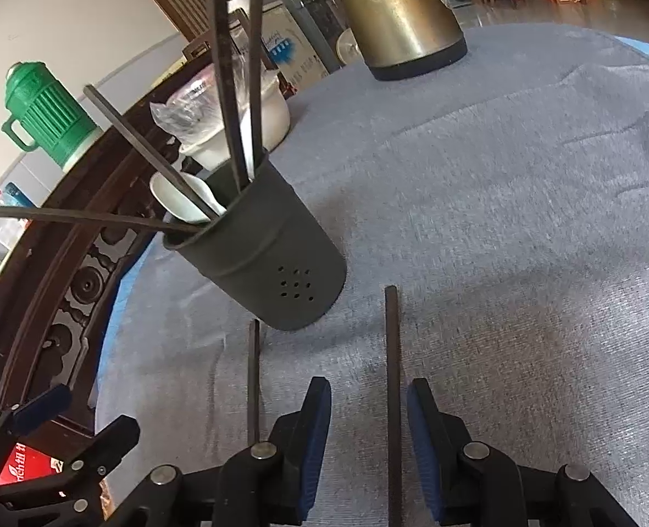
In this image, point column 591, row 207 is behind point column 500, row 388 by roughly 26 mm.
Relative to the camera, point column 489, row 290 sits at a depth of 171 mm.
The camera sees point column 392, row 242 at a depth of 233 mm.
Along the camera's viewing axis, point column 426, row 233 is 222 mm out.
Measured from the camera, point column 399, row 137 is 321 mm away.
